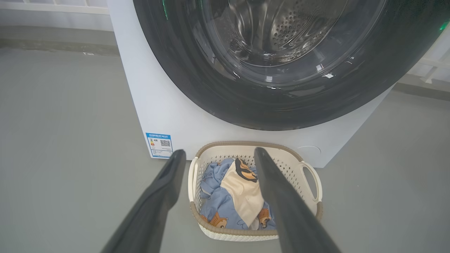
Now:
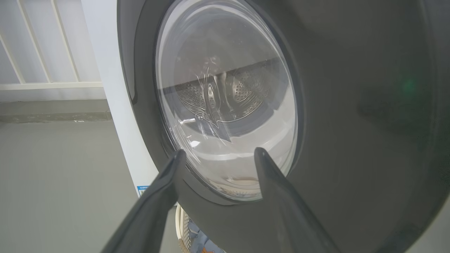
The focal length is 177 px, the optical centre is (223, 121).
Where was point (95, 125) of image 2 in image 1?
[105, 61]
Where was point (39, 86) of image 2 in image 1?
[44, 8]
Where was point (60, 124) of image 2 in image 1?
[69, 55]
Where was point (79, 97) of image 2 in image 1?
[88, 26]
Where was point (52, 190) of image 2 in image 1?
[57, 124]
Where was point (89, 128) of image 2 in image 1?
[99, 63]
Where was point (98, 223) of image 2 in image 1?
[102, 166]
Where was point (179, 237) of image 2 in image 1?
[191, 200]
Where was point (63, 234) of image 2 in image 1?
[65, 172]
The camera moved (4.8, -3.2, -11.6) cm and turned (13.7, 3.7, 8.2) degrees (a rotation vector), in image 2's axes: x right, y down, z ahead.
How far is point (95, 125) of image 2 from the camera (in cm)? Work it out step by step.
Same point in image 1: (105, 61)
Lens distortion: small
Without the rotation = (105, 61) rotated by (-13.7, -3.7, -8.2) degrees = (88, 122)
Disparity in x = 88 - 95 = -7 px, too small to triangulate
Estimated depth ≈ 113.4 cm
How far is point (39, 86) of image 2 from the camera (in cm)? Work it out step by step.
Same point in image 1: (44, 8)
Lens distortion: too large to triangulate
Estimated depth ≈ 107.4 cm
